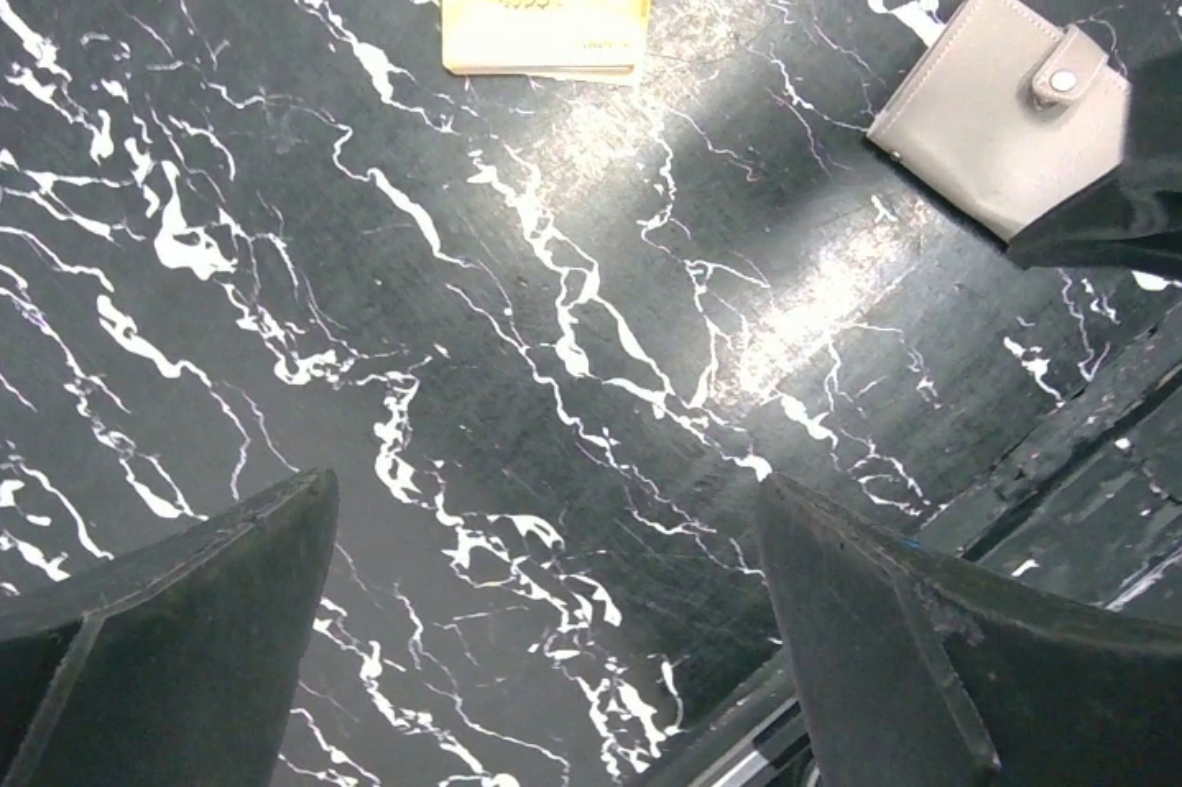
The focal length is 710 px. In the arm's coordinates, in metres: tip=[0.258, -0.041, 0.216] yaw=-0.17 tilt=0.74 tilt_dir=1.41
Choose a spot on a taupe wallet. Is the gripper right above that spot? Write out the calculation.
Taupe wallet: pixel (1003, 117)
Where the gripper would land: (551, 379)
Error right in the picture ~ 0.198 m
Error up in the picture ~ 0.118 m
Picture right, in the arm's axes = (cos(yaw), sin(yaw)) = (cos(-0.17), sin(-0.17)) = (0.986, -0.169)
Picture up, in the arm's axes = (-sin(yaw), cos(yaw)) = (0.169, 0.986)
Move = error right * picture right + error up * picture up = 0.198 * (0.986, -0.169) + 0.118 * (0.169, 0.986) = (0.215, 0.083) m
Target = tip + move = (0.258, -0.041) + (0.215, 0.083) = (0.473, 0.042) m
Length of the move = sqrt(0.215**2 + 0.083**2) = 0.230 m
Lined up (within 0.02 m)? 0.230 >= 0.02, so no
